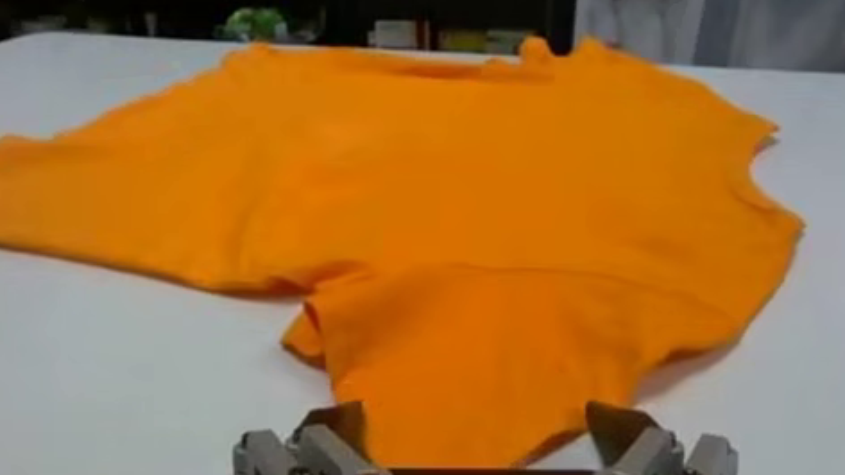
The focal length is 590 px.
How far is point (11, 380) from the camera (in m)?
0.256
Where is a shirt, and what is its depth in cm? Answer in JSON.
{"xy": [407, 194], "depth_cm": 37.8}
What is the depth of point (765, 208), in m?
0.341
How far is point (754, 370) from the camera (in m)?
0.248
